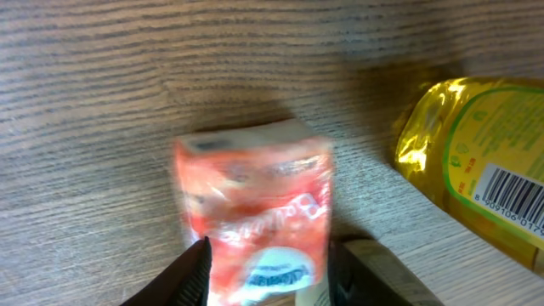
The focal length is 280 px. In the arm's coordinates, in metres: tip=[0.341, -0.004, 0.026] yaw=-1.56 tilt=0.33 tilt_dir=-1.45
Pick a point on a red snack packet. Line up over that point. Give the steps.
Red snack packet: pixel (253, 171)
Spot straight below the gripper: (255, 225)
Gap right in the image ≈ 0.000 m
Gap up in the image ≈ 0.023 m
Image right, in the arm's axes = (cos(yaw), sin(yaw)) = (cos(-1.56), sin(-1.56)) = (0.011, -1.000)
Image up, in the arm's axes = (-sin(yaw), cos(yaw)) = (1.000, 0.011)
Move = gap right × image right + gap up × image up = 0.000 × (0.011, -1.000) + 0.023 × (1.000, 0.011) = (0.023, 0.000) m
Goal = tip + move = (0.341, -0.004) + (0.023, 0.000) = (0.364, -0.004) m
Distance to move = √(0.023² + 0.000²) = 0.023 m
Lined up to begin with (within 0.02 m)? 0.023 ≥ 0.02, so no
